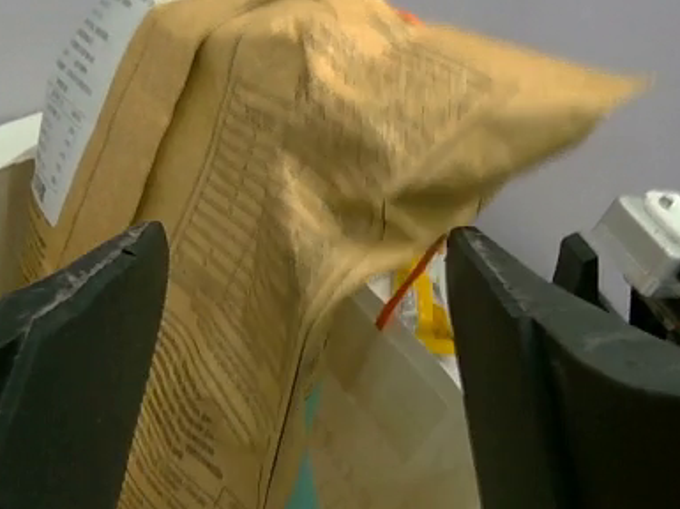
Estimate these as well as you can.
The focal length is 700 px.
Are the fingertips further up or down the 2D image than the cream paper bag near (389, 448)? up
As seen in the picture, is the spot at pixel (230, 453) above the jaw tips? no
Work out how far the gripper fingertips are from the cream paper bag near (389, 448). 129 mm
